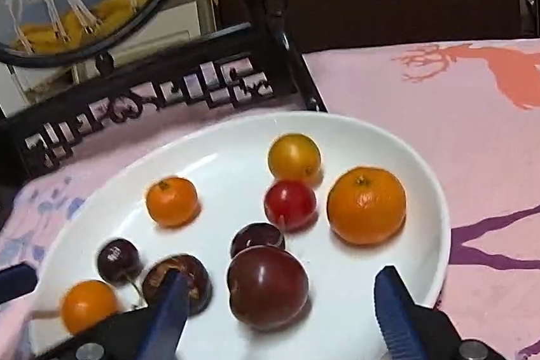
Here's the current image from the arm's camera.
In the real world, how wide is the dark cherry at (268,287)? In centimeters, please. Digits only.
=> 3.8
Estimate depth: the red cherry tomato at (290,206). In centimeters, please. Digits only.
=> 23.0
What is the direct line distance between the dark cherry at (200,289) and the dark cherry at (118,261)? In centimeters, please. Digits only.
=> 6.5
